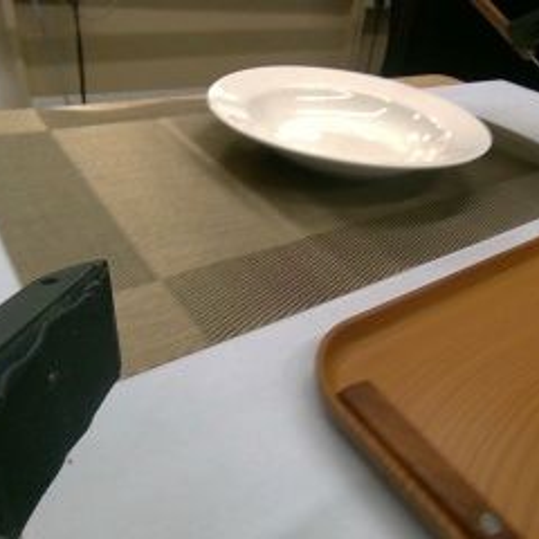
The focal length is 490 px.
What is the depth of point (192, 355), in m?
0.198
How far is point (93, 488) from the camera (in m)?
0.150
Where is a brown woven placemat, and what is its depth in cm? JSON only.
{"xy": [236, 239], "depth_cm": 27.1}
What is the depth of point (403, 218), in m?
0.316
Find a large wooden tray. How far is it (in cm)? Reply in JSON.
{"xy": [472, 353], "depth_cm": 21.5}
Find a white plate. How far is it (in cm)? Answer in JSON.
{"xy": [355, 124], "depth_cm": 42.6}
